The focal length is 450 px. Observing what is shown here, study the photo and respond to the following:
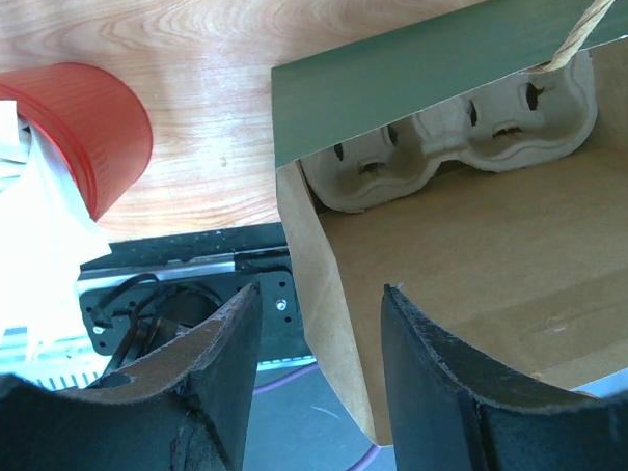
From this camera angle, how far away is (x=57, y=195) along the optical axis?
8.32 inches

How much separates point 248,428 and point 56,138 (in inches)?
15.59

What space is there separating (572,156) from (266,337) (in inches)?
12.76

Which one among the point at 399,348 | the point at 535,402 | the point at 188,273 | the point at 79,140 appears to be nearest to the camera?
the point at 535,402

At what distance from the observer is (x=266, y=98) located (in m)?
0.365

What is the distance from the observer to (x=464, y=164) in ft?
1.294

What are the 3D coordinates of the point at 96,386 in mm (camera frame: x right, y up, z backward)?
(-35, -24, -72)

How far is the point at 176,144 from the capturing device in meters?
0.375

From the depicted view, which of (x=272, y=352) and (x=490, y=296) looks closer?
(x=490, y=296)

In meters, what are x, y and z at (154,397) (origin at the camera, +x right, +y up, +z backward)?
(-0.021, -0.022, -0.060)

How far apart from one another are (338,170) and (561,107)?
0.657 ft

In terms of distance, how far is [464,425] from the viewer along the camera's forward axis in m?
0.061

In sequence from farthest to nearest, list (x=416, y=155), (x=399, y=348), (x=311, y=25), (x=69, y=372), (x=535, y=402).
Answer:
(x=69, y=372), (x=416, y=155), (x=311, y=25), (x=399, y=348), (x=535, y=402)

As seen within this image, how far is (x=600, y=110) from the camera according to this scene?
367mm

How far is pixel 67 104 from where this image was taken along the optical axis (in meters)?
0.253

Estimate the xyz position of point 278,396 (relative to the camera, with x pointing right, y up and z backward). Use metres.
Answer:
(-0.038, -0.177, -0.490)

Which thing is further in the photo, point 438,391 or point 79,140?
point 79,140

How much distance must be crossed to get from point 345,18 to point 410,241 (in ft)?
0.588

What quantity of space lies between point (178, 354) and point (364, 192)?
311mm

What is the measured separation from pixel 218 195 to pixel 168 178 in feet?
0.143

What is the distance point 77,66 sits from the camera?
12.85 inches

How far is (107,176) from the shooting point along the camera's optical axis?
0.266 m
